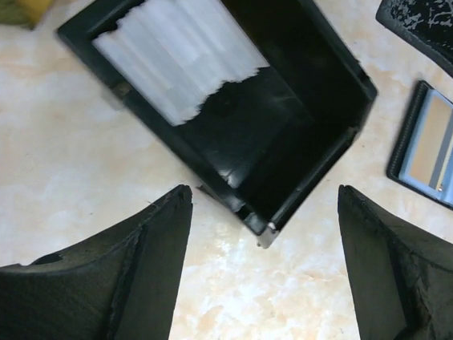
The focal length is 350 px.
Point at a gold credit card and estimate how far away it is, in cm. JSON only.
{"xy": [435, 139], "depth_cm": 35.1}
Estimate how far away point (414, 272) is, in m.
0.072
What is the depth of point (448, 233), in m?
0.387
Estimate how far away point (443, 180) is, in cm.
36.2
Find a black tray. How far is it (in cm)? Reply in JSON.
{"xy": [273, 131], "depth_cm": 28.0}
